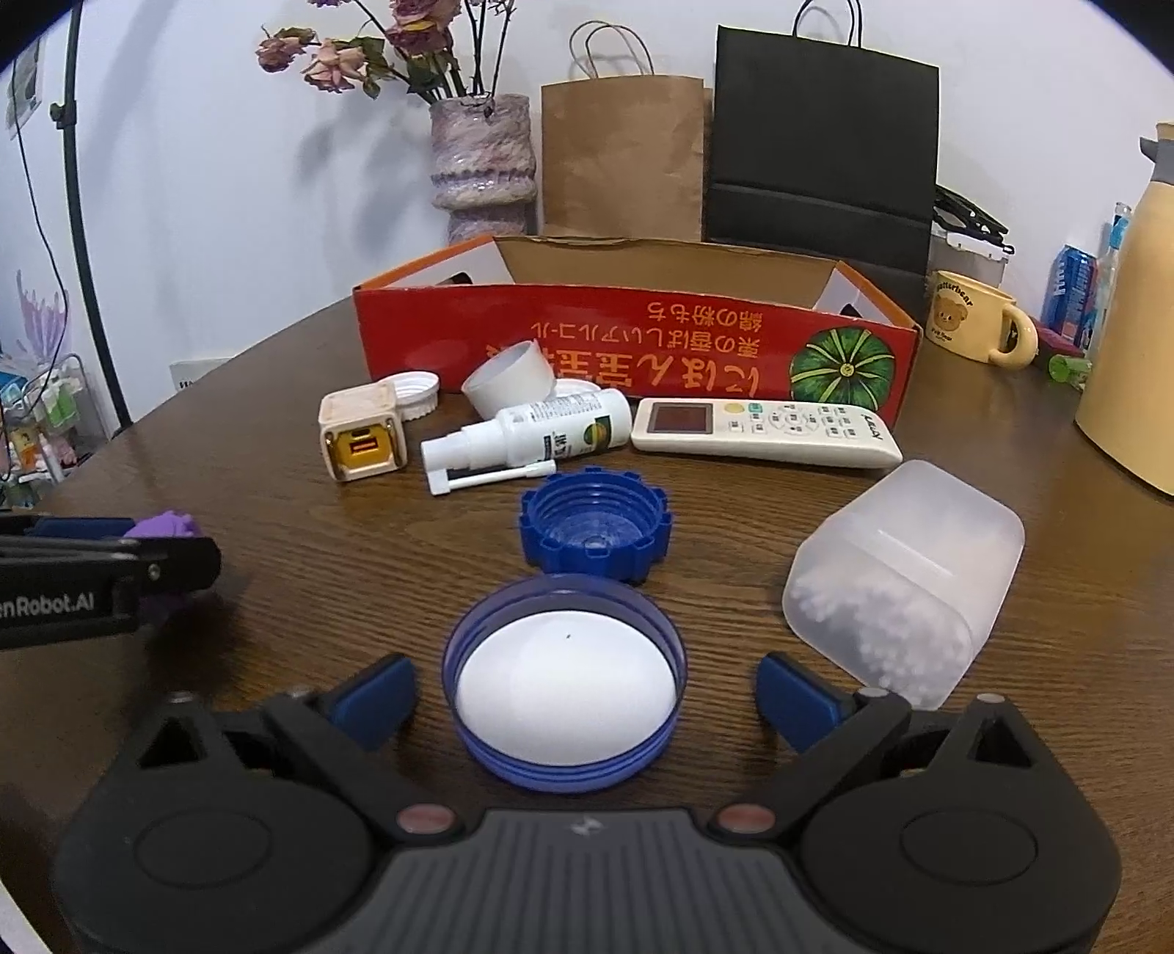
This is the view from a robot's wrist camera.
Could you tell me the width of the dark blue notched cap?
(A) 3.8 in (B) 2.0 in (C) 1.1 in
B
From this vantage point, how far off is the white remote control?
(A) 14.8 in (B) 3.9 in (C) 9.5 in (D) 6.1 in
C
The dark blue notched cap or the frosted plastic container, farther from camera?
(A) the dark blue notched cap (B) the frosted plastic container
A
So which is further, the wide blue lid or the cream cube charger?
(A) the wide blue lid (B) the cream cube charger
B
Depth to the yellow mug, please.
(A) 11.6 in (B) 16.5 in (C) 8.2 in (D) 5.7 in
B
